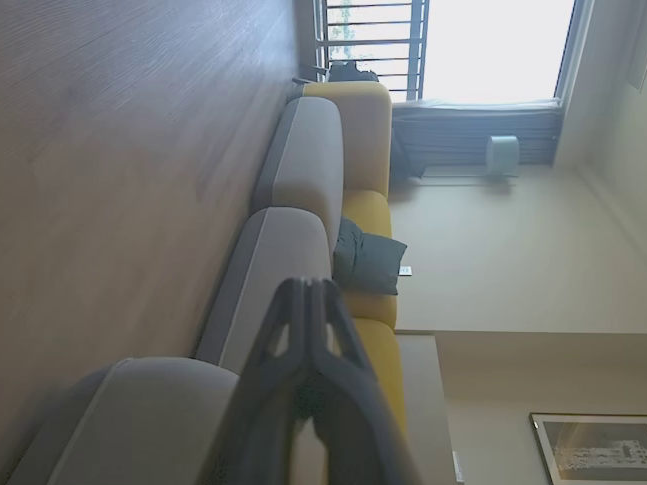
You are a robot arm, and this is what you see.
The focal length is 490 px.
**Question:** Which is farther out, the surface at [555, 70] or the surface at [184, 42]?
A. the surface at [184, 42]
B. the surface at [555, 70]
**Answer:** B

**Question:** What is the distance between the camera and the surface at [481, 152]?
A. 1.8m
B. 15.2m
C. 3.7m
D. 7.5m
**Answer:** C

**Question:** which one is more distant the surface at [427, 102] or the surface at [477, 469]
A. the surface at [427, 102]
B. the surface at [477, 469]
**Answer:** A

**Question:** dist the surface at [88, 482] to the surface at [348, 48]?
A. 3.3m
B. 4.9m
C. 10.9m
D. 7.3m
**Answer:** A

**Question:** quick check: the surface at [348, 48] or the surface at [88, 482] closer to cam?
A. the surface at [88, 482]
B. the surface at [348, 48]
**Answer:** A

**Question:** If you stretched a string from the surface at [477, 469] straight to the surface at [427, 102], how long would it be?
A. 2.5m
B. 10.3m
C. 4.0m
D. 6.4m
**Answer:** A

